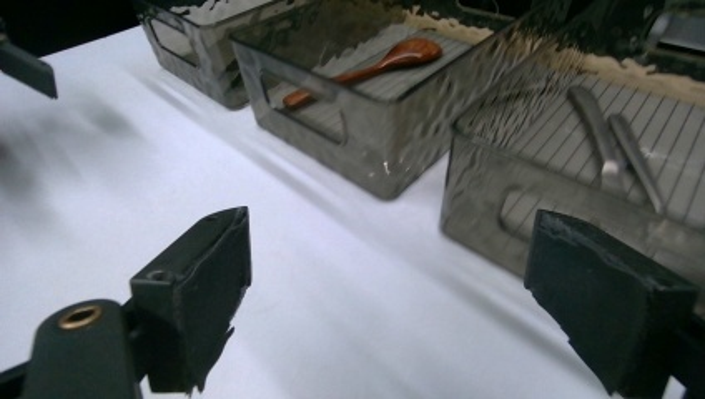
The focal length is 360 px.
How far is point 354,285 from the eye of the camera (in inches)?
7.85

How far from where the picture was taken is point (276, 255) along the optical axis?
0.712 feet

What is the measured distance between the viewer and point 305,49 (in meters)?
0.346

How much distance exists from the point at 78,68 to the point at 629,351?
1.782ft

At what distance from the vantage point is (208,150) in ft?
0.963

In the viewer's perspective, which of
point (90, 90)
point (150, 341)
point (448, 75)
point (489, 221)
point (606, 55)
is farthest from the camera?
point (90, 90)

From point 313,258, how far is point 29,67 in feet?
0.807

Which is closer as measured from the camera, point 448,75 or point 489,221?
point 489,221

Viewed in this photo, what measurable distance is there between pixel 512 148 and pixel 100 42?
0.521 metres

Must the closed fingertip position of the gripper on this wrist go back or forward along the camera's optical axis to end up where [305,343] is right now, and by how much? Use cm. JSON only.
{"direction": "forward", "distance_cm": 6.7}

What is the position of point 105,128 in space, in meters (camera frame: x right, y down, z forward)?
(-0.226, -0.065, 0.328)

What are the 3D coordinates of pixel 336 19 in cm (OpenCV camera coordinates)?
(-1.5, -18.1, 36.2)

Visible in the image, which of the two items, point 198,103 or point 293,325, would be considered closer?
point 293,325

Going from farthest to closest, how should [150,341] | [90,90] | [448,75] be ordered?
[90,90], [448,75], [150,341]

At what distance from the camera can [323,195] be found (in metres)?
0.249

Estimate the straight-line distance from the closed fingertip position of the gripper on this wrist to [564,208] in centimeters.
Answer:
8.9

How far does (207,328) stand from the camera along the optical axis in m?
0.071

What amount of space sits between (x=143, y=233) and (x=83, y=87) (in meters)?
0.257

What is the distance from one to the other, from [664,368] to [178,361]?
0.086 metres

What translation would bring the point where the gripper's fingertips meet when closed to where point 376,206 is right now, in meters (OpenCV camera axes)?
(0.007, -0.002, 0.126)

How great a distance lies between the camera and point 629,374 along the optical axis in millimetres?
65

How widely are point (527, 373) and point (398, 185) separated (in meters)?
0.125

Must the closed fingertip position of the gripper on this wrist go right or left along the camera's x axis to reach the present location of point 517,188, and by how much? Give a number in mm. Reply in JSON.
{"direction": "right", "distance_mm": 66}

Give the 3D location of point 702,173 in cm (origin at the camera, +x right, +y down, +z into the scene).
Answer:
(23.3, -1.7, 23.9)

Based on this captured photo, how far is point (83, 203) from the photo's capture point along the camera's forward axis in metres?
0.262

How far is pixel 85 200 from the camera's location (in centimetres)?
26.5
